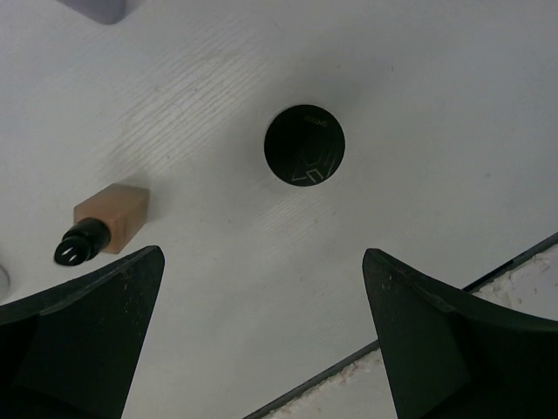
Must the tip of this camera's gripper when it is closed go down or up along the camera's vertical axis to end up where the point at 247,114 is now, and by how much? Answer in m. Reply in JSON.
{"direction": "up", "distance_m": 0.096}

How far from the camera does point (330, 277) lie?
323mm

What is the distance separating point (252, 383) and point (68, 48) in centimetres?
34.6

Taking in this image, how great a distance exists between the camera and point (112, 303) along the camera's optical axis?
0.345 feet

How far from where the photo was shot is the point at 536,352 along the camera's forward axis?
0.170ft

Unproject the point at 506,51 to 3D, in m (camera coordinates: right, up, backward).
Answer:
(0.182, 0.129, -0.265)

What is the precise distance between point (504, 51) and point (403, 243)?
0.175 meters

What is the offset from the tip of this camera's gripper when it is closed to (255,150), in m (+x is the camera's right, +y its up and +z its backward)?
(-0.011, 0.070, -0.130)

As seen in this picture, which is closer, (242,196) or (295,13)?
(295,13)

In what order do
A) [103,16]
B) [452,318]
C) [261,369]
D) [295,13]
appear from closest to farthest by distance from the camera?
[452,318] < [103,16] < [295,13] < [261,369]

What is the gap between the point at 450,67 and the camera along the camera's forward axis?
0.876 ft

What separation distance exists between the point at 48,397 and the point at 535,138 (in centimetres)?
36.5

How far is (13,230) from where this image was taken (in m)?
0.290

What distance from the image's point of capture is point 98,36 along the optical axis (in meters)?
0.245

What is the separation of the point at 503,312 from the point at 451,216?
0.833ft

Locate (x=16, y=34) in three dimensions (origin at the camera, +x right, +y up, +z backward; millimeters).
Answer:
(-186, 130, -242)

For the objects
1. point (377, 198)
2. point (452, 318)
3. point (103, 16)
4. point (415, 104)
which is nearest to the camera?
point (452, 318)

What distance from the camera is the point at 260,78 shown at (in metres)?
0.261

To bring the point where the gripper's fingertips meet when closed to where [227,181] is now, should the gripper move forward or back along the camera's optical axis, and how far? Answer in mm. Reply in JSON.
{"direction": "forward", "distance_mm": 137}

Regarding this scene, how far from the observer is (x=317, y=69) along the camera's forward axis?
0.262 meters

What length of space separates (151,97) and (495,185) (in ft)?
0.993

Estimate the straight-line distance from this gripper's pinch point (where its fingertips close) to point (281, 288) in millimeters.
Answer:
182

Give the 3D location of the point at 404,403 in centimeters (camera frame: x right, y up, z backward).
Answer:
(4.0, -5.8, -10.4)

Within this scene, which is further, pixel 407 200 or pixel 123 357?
pixel 407 200

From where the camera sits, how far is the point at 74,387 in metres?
0.086

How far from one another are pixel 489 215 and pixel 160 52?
313 millimetres

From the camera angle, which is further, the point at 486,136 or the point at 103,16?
the point at 486,136
